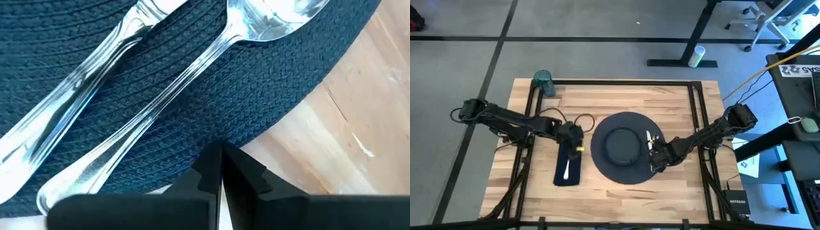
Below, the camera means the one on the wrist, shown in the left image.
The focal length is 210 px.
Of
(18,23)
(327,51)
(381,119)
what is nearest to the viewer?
(18,23)

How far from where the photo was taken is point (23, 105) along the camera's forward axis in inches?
3.60

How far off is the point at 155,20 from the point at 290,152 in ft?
0.341

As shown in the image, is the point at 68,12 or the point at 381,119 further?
the point at 381,119

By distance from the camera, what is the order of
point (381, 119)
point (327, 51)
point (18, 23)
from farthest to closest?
1. point (381, 119)
2. point (327, 51)
3. point (18, 23)

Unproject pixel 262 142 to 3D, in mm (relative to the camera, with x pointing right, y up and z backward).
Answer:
(34, -16, -121)

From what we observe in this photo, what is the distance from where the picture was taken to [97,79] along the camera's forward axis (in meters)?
0.094

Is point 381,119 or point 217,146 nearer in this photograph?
point 217,146

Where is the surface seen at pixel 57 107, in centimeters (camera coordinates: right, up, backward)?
(-6.6, 0.3, -9.3)

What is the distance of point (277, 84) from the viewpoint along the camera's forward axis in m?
0.108

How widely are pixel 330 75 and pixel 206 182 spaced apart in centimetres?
9.9

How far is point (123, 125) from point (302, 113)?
0.322 feet

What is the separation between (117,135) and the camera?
101 mm

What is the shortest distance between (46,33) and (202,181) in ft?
0.299

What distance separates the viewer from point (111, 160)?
0.335 ft

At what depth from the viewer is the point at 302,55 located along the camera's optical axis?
4.23 inches

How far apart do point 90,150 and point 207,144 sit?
0.057m

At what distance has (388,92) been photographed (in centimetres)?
12.6

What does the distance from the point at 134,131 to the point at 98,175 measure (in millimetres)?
29

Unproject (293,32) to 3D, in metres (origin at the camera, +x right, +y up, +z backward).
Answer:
(0.045, 0.041, -0.104)

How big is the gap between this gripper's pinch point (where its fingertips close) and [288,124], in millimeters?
42

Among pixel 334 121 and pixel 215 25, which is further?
pixel 334 121

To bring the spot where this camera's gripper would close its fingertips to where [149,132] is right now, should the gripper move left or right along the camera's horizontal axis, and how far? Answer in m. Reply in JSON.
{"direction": "left", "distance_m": 0.037}

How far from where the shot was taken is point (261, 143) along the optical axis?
12.1 centimetres

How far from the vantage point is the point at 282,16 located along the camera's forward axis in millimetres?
100

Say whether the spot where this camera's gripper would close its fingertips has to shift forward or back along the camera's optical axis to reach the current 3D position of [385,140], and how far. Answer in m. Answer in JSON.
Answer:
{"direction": "forward", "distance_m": 0.024}

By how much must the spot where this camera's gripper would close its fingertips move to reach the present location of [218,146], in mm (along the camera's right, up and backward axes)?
(-4, 4, 16)
